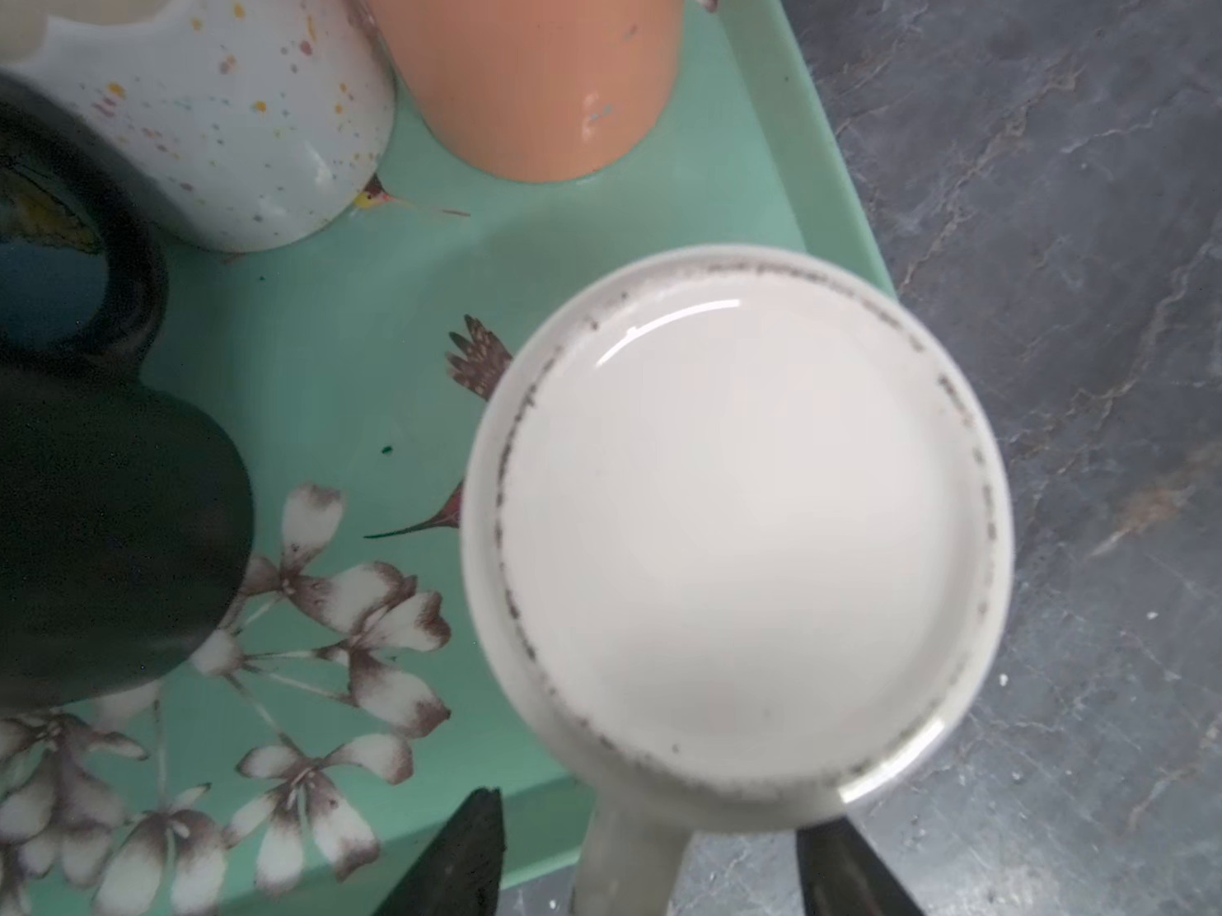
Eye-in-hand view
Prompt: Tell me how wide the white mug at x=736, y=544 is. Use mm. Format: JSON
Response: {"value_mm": 74}

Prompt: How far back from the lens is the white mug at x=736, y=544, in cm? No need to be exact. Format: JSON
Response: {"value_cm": 8}

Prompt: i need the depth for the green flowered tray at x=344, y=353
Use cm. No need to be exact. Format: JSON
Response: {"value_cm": 17}

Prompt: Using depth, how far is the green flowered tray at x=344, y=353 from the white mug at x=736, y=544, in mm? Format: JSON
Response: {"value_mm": 143}

